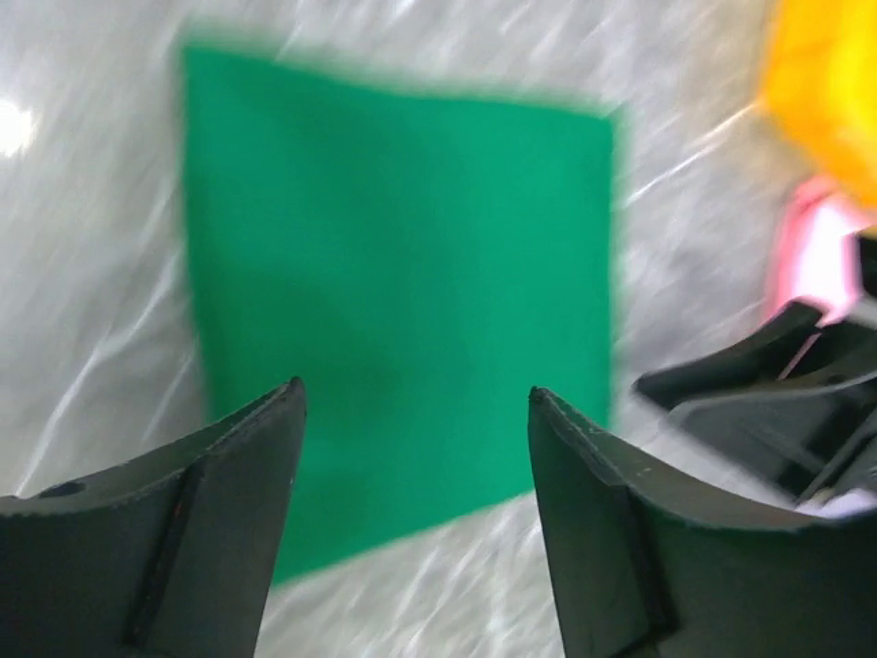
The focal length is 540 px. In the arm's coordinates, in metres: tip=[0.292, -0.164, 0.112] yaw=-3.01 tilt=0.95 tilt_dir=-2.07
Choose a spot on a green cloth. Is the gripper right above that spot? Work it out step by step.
Green cloth: at (400, 250)
Where the gripper would land: (276, 344)
Error right in the image ≈ 0.061 m
Error up in the image ≈ 0.038 m
Image right, in the arm's axes = (cos(yaw), sin(yaw)) = (cos(-3.01), sin(-3.01)) = (-0.991, -0.131)
Image up, in the arm's axes = (-sin(yaw), cos(yaw)) = (0.131, -0.991)
Move = error right × image right + error up × image up = 0.061 × (-0.991, -0.131) + 0.038 × (0.131, -0.991) = (-0.055, -0.046) m
Target = tip + move = (0.292, -0.164) + (-0.055, -0.046) = (0.237, -0.210) m
Distance to move = √((-0.055)² + (-0.046)²) = 0.072 m
Lined up (within 0.02 m)? 0.072 ≥ 0.02, so no
